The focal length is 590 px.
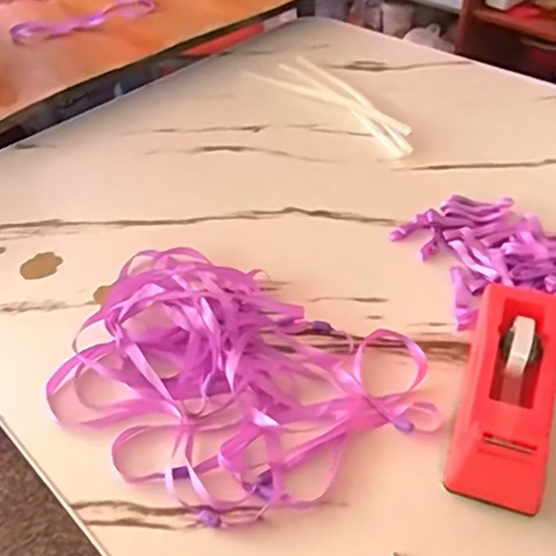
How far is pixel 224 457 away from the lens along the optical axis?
421 millimetres

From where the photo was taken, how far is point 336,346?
50.6cm

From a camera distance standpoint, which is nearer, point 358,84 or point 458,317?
point 458,317

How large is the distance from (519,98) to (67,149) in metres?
0.62

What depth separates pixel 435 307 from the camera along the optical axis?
1.742 ft

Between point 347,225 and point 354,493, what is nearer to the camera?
point 354,493

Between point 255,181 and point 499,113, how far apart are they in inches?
13.35

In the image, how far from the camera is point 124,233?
0.63 m

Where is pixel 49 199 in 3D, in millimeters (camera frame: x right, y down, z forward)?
(-301, -104, 769)

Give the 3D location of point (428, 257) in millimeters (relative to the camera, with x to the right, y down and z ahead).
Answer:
(147, -20, 578)

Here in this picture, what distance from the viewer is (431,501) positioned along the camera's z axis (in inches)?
15.77

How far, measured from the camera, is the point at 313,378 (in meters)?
0.48

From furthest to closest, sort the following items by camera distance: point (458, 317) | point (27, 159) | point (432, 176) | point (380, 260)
point (27, 159)
point (432, 176)
point (380, 260)
point (458, 317)

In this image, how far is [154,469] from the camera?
1.392ft

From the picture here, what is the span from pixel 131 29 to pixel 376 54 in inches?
16.93

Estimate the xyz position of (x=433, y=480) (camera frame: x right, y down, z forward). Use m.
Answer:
(0.109, 0.142, 0.411)

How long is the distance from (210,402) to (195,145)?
41.8cm

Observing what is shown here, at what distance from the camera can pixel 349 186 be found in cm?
71.0

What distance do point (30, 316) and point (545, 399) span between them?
0.45 m

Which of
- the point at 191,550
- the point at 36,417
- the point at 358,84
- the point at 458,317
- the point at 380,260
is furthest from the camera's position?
the point at 358,84

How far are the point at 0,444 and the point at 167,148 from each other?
2.897ft

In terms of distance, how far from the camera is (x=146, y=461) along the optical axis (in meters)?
0.43
